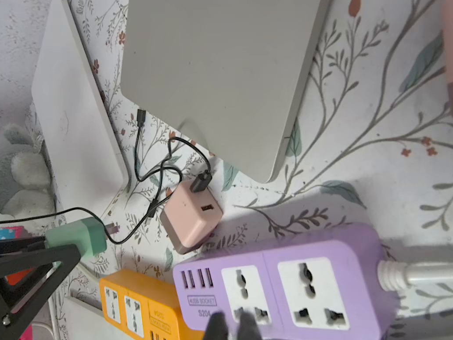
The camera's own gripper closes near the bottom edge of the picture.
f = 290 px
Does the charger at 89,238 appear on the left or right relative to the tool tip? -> Left, no doubt.
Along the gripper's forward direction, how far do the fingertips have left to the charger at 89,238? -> That'd be 15.3 cm.
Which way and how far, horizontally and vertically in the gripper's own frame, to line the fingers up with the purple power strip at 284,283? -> Move the gripper 2.9 cm right and 4.4 cm down.
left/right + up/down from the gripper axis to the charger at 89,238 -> To line the gripper up with the charger at 89,238 in its own frame, it should move 13.4 cm left and 9.3 cm down.
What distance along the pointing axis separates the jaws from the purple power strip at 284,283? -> Around 5.9 cm forward.
